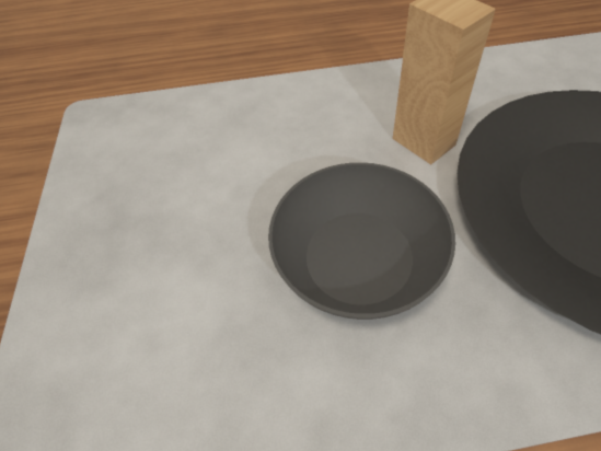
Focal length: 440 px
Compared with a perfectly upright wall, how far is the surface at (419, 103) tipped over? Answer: approximately 0°
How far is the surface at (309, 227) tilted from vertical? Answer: approximately 43°
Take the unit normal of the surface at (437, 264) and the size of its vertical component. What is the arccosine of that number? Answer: approximately 59°
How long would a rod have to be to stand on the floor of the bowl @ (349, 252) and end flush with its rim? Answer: approximately 0.03 m
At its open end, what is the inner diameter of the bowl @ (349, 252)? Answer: approximately 0.10 m
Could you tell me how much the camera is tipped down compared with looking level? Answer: approximately 55°
